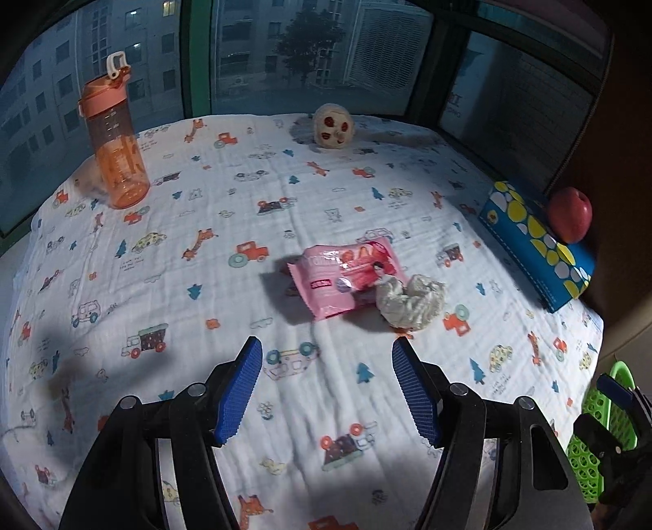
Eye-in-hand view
Which has more distance from the camera: the crumpled white tissue at (412, 299) or the pink wrapper at (342, 277)?
[a] the crumpled white tissue
[b] the pink wrapper
b
Is it point (365, 418) or point (405, 261) that's closer to the camera?
[a] point (365, 418)
[b] point (405, 261)
a
What is the distance between the camera and the printed cloth at (203, 228)?
[a] 112 centimetres
[b] 56 centimetres
[c] 28 centimetres
c
please estimate depth for point (306, 403)
[a] 18 centimetres
[b] 31 centimetres
a
Quick one: depth of point (230, 350)?
[a] 20 centimetres
[b] 44 centimetres
a
